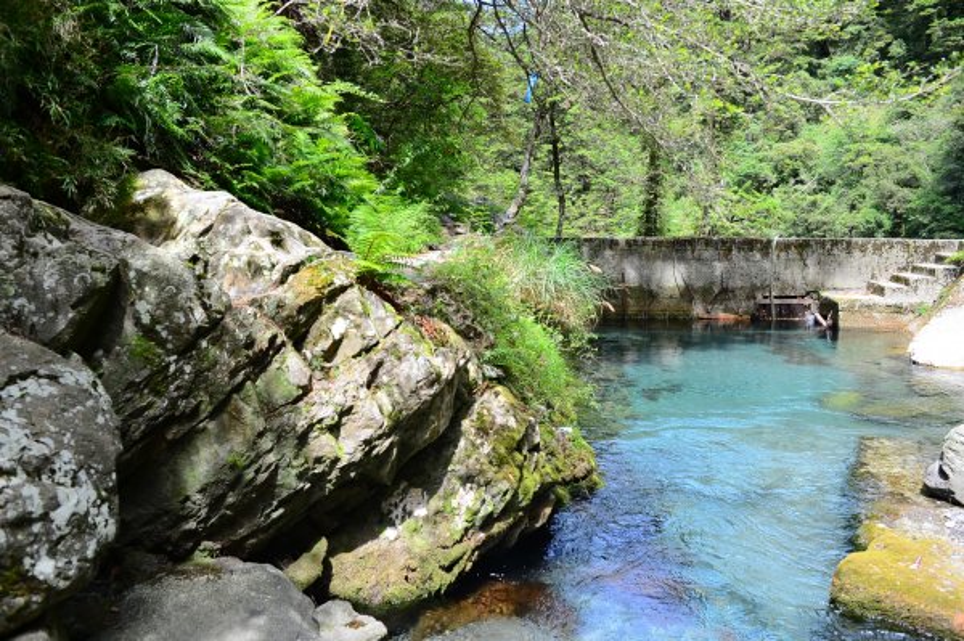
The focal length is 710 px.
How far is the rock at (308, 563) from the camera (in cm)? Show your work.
Endpoints: (285, 574), (328, 541)
Actual span ≈ 28.6 cm
Apparent span = √((328 − 285)² + (574 − 541)²) = 54 px
Distance = focal length × actual span ÷ apparent span = 710 × 28.6 ÷ 54 = 376.0 cm
